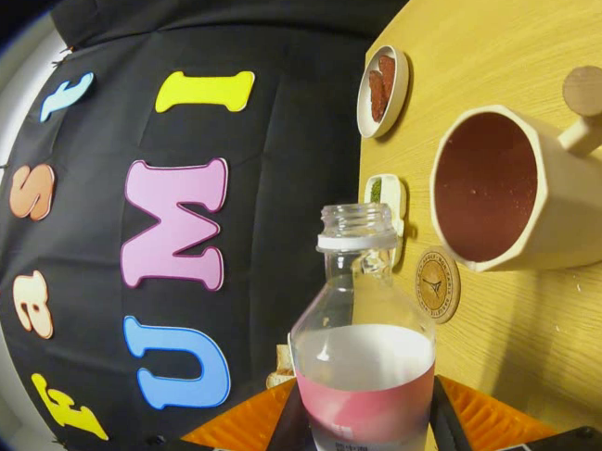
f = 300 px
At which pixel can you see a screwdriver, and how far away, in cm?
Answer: I don't see any screwdriver in this image.
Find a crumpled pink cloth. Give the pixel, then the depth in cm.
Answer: No crumpled pink cloth in view, so I can't say.
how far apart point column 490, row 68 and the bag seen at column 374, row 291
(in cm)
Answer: I don't see the bag anywhere in the frame.
Which of point column 461, row 306 or point column 591, row 367 is the shorter distance from the camera?
Answer: Point column 591, row 367.
Report the depth value at the round cork coaster. (in cm)
Answer: 32.3 cm.
